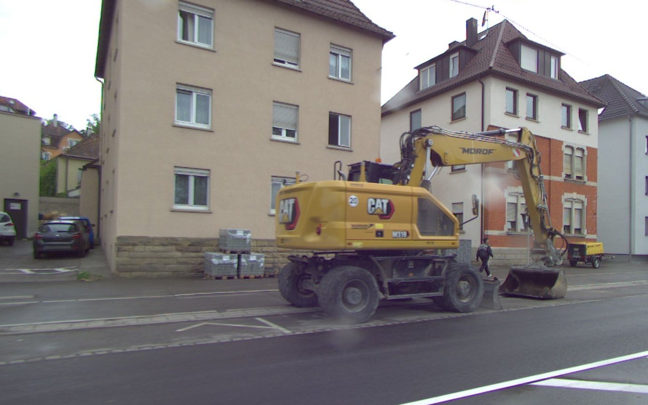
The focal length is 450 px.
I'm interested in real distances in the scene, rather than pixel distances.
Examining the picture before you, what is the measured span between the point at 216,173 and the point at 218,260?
326 centimetres

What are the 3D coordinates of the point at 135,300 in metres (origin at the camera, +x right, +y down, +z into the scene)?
(-4.04, 2.04, 9.80)

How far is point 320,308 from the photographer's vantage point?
933 cm

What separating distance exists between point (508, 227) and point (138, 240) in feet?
59.6

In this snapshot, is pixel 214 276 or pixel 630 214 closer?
pixel 214 276

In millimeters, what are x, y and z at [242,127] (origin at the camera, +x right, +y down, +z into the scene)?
(-2968, -2617, 16830)

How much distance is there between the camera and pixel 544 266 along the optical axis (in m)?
11.8

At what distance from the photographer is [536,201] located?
39.8ft

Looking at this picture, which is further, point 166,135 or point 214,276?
point 166,135

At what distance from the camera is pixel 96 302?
9.54 meters

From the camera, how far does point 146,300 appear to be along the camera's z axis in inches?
386

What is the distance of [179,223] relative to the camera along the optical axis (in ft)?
51.2

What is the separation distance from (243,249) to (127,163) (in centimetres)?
453

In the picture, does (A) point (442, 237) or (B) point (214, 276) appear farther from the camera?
(B) point (214, 276)

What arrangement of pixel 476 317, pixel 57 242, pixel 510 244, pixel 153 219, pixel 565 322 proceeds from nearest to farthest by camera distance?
pixel 565 322 → pixel 476 317 → pixel 153 219 → pixel 57 242 → pixel 510 244

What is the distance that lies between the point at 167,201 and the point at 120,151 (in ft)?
6.71

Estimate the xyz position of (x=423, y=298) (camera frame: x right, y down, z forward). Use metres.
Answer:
(2.43, 2.25, 10.67)

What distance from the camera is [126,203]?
1483cm

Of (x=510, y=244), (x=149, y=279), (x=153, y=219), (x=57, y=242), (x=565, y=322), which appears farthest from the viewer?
(x=510, y=244)

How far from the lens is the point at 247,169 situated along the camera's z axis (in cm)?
1682

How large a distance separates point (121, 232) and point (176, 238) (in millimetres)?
1660

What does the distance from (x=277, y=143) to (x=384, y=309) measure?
9.94 meters

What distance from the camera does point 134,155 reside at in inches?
593
